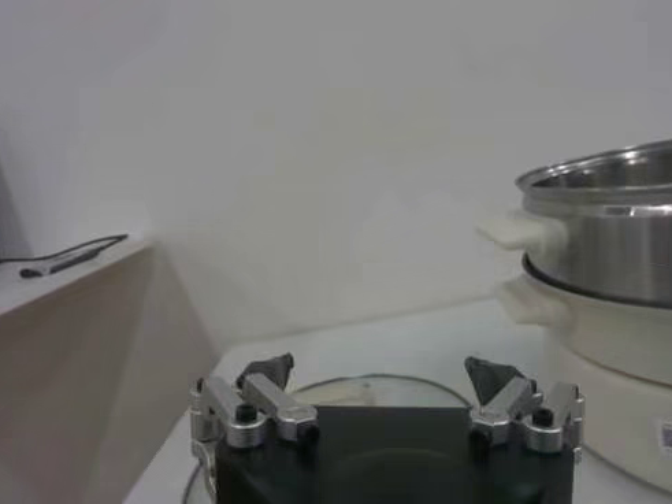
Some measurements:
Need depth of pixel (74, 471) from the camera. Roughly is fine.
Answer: about 33 inches
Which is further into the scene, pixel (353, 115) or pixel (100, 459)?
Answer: pixel (100, 459)
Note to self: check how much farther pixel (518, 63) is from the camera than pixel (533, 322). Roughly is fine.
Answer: about 12 inches
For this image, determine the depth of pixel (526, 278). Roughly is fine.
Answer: about 15 inches
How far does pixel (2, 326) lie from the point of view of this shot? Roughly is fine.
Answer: about 31 inches
